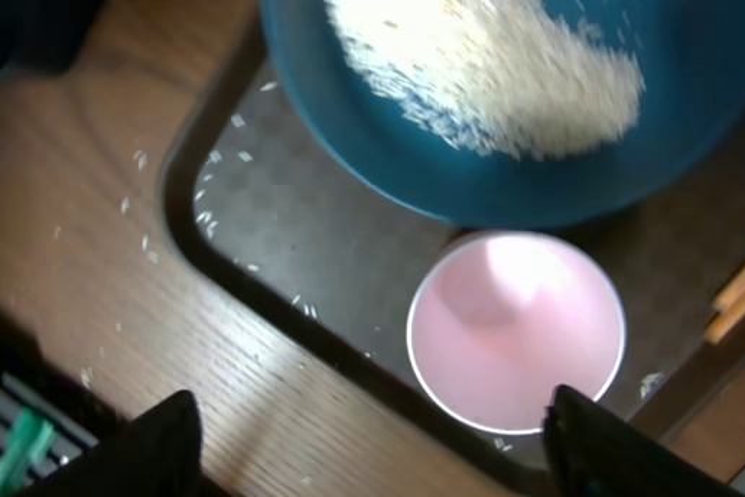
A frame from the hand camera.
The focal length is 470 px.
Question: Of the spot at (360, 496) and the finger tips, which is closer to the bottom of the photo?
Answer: the spot at (360, 496)

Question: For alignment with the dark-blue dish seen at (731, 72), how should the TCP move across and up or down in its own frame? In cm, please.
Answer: 14.3 cm right / 6.2 cm up

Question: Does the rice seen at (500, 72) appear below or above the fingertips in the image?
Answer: above

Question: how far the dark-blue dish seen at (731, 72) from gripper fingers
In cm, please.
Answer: approx. 20.1 cm

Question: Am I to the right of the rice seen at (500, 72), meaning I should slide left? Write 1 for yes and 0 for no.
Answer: 0

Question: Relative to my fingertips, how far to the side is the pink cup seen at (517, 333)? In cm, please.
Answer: 7.9 cm right

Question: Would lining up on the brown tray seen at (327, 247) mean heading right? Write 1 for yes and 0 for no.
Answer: 0

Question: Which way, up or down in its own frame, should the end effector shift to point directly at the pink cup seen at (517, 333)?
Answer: down

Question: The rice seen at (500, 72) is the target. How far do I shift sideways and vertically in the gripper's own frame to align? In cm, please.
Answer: 6.4 cm right / 5.9 cm up

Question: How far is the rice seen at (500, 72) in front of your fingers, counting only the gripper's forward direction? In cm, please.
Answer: approx. 16.9 cm

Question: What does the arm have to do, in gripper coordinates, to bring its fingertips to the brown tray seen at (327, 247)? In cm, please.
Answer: 2.2 cm left / 2.9 cm down / 16.2 cm forward

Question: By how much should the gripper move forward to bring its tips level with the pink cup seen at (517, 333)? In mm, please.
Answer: approx. 136 mm

